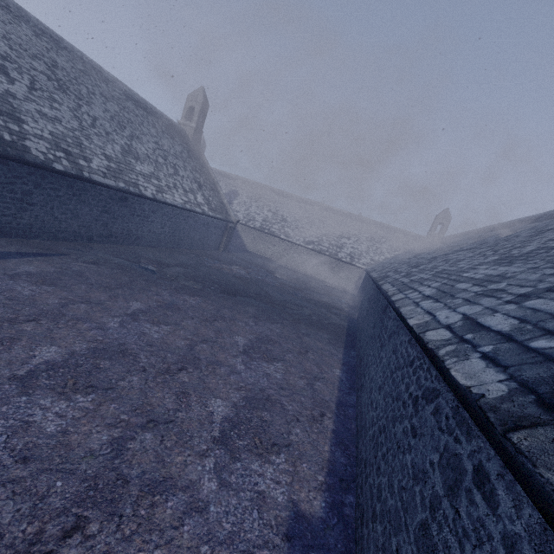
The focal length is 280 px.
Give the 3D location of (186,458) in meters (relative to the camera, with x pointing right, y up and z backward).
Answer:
(-1.33, -2.67, -4.07)

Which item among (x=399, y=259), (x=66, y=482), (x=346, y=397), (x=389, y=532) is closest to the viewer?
(x=389, y=532)

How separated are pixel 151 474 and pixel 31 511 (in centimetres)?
120

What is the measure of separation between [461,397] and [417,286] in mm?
5817

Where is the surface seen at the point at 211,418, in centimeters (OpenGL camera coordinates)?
(-118, -256, -501)

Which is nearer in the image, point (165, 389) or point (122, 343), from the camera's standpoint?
point (165, 389)

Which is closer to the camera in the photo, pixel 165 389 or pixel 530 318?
pixel 530 318

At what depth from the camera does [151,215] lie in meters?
16.1

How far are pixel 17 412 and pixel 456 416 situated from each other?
215 inches

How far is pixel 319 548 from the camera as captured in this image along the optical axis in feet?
11.5

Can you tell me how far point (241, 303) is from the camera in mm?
12352

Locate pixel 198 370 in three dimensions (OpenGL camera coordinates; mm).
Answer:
(-1786, -2122, -6316)

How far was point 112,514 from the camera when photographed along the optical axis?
3.09 meters

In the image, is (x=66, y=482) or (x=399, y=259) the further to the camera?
(x=399, y=259)

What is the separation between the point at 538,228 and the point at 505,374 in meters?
11.2

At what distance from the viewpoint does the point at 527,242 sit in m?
7.48

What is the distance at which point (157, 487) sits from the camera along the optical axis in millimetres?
3535

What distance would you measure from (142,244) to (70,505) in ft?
49.5

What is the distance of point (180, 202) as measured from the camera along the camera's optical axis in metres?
18.1

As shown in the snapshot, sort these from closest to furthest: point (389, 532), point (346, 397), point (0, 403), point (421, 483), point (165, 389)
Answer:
point (421, 483) → point (389, 532) → point (0, 403) → point (165, 389) → point (346, 397)

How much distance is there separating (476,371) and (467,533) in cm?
117

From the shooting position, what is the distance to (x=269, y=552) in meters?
3.27

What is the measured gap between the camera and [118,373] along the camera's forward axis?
17.4ft
